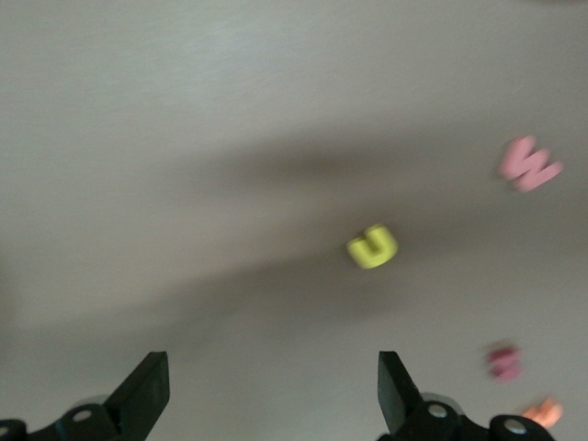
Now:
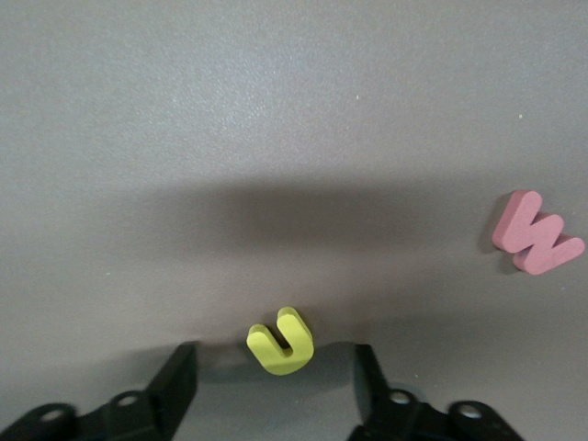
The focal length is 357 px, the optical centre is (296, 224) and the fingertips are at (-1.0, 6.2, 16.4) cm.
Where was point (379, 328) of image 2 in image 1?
[433, 233]
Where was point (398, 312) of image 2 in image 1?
[444, 223]
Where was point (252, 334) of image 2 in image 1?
[350, 245]
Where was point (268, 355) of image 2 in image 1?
[362, 256]
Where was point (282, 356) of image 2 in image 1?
[372, 255]
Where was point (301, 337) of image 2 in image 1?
[388, 242]
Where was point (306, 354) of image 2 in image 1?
[391, 252]
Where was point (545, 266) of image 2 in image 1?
[534, 184]
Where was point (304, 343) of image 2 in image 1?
[390, 246]
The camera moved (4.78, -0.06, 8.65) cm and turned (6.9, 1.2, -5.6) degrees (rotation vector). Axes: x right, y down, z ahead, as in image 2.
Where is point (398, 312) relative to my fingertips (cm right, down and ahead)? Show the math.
Match in image 1: (444, 223)
Lens distortion: small
Without the rotation = (444, 223) rotated by (-6.9, -1.2, 5.6) degrees = (434, 280)
Disparity in x = 434 − 398 = 36 px
Pixels from centre = 434 − 296 = 138 px
Depth = (focal length × move right − pixels from centre × move ahead) ÷ disparity = (357 × 4.78 − 138 × 8.65) ÷ 36 = (1706.46 − 1193.7) ÷ 36 = 512.76 ÷ 36 = 14.2 cm
Right of the camera = (x − centre x) × depth ÷ focal length = (398 − 296) × 14.2 ÷ 357 = 4.1 cm
Down from the camera = (y − centre y) × depth ÷ focal length = (312 − 224) × 14.2 ÷ 357 = 3.5 cm
From the fingertips = (right, down, depth) − fingertips = (4.1, 3.5, 14.2) − (-1.0, 6.2, 16.4) = (5.1, -2.7, -2.2) cm
If I closed now, would that point be between the fingertips? no
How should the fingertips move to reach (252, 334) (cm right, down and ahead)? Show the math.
Match in image 1: (350, 245)
Lens distortion: small
Without the rotation = (350, 245) rotated by (-6.9, -1.2, 5.6) degrees = (339, 293)
Disparity in x = 339 − 252 = 87 px
Pixels from centre = 339 − 296 = 43 px
Depth = (focal length × move right − pixels from centre × move ahead) ÷ disparity = (357 × 4.78 − 43 × 8.65) ÷ 87 = (1706.46 − 371.95) ÷ 87 = 1334.51 ÷ 87 = 15.3 cm
Right of the camera = (x − centre x) × depth ÷ focal length = (252 − 296) × 15.3 ÷ 357 = -1.9 cm
Down from the camera = (y − centre y) × depth ÷ focal length = (334 − 224) × 15.3 ÷ 357 = 4.7 cm
From the fingertips = (right, down, depth) − fingertips = (-1.9, 4.7, 15.3) − (-1.0, 6.2, 16.4) = (-0.9, -1.5, -1.1) cm
If I closed now, would that point be between the fingertips? maybe
